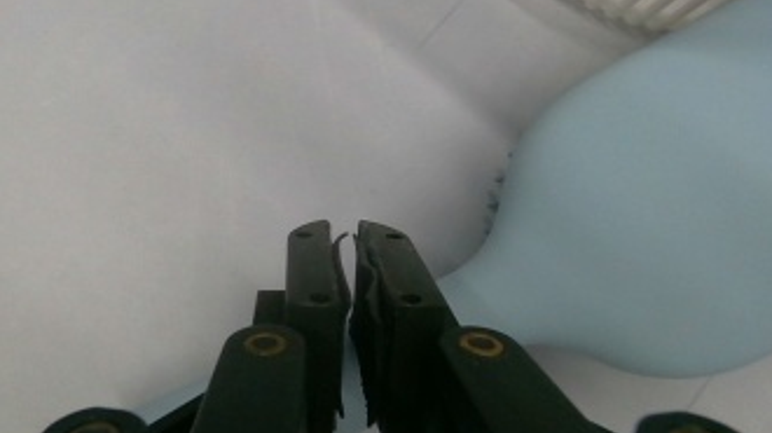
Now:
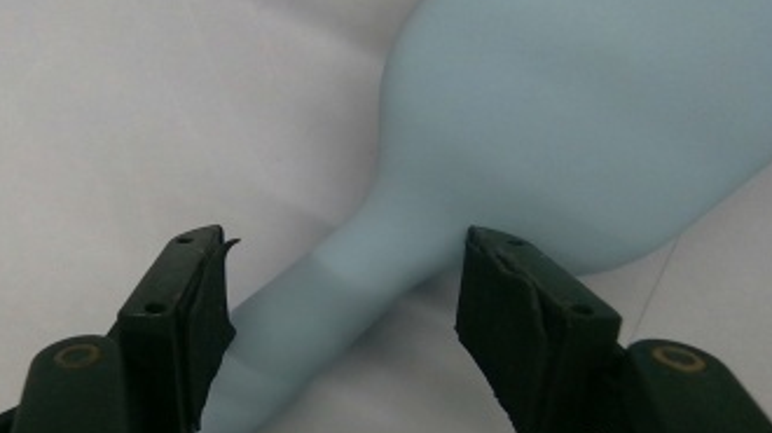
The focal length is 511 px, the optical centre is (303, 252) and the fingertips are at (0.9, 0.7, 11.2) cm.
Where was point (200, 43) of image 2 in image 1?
[321, 61]
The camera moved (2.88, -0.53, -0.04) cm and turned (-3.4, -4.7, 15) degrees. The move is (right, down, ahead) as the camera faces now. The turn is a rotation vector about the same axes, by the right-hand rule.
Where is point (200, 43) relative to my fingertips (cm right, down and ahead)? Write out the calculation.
Match in image 1: (321, 61)
Lens distortion: small
Without the rotation = (321, 61) rotated by (3.4, 4.7, -15) degrees = (308, 22)
Parallax in x = 308 - 200 = 108 px
Pixels from centre = 308 - 303 = 5 px
Depth = (focal length × move right - pixels from centre × move ahead) / parallax = (511 × 2.88 - 5 × (-0.04)) / 108 = (1471.68 - (-0.2)) / 108 = 1471.88 / 108 = 13.6 cm
Right of the camera = (x - centre x) × depth / focal length = (200 - 303) × 13.6 / 511 = -2.7 cm
Down from the camera = (y - centre y) × depth / focal length = (43 - 252) × 13.6 / 511 = -5.6 cm
Offset = (right, down, depth) - fingertips = (-2.7, -5.6, 13.6) - (0.9, 0.7, 11.2) = (-3.6, -6.3, 2.4) cm
Between the fingers? no
